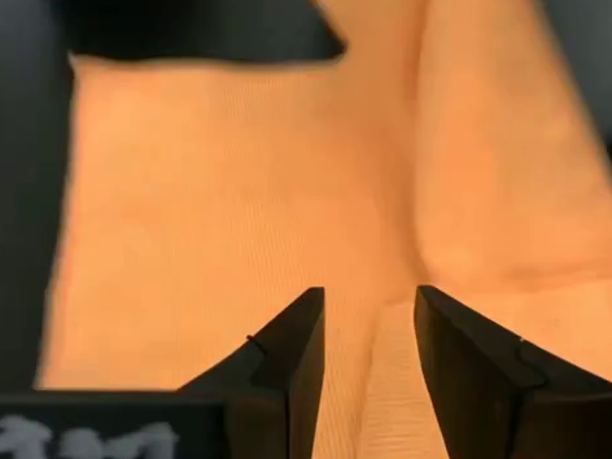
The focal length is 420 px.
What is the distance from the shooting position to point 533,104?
25.2 cm

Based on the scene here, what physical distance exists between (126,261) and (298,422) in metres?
0.140

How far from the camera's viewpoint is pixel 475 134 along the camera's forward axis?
0.233 m

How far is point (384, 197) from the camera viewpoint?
20.7 cm

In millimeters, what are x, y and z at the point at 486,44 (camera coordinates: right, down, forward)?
(121, -123, 272)

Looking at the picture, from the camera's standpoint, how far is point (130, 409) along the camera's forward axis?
1.38 inches

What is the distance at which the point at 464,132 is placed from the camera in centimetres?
23.2

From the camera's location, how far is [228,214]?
7.77 inches

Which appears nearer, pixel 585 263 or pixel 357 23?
pixel 585 263

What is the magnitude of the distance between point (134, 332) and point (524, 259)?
0.177 m

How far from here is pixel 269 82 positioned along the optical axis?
24.6 centimetres

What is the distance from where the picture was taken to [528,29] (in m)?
0.291

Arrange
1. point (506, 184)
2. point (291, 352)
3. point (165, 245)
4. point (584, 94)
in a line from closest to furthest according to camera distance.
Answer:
point (291, 352), point (165, 245), point (506, 184), point (584, 94)

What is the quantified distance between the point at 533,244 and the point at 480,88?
10.7cm

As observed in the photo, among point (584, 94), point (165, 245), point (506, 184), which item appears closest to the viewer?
point (165, 245)

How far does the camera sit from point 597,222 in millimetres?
210

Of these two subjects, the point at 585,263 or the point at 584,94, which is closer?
the point at 585,263

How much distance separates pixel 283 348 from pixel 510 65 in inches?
10.69

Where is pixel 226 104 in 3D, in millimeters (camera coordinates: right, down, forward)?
(-44, -69, 234)

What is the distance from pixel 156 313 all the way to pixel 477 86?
22.1 centimetres

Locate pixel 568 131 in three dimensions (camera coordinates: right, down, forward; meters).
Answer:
(0.159, -0.059, 0.243)

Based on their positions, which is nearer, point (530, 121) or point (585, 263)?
point (585, 263)

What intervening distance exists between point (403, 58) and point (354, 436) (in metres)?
0.217
